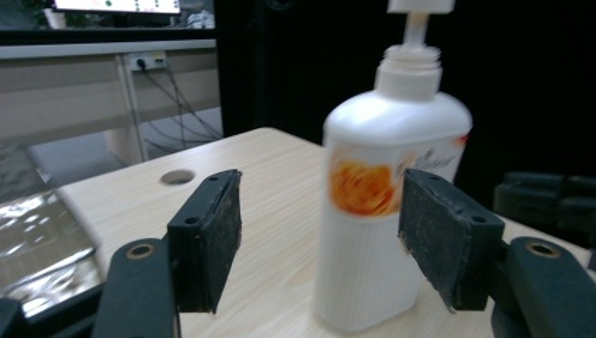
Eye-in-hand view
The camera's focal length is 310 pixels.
Question: Identify whichever of the point at x=262, y=285 and the point at x=560, y=257 lies farther from the camera.
Answer: the point at x=262, y=285

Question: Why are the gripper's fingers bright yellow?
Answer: They aren't yellow; the gripper's fingers are black.

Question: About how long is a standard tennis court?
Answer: A standard tennis court is about 23.8 metres, or 78 feet, long.

Question: Need depth of the bottle near x=366, y=247 from the camera.
Answer: 202 mm

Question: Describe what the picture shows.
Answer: Black gripper fingers reach toward a white pump bottle with an orange picture on it, standing on a light wood tabletop with a shiny metallic object at the left and cables hanging in the background.

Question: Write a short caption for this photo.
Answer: A white pump bottle stands on a pale wooden table near a black robot gripper.

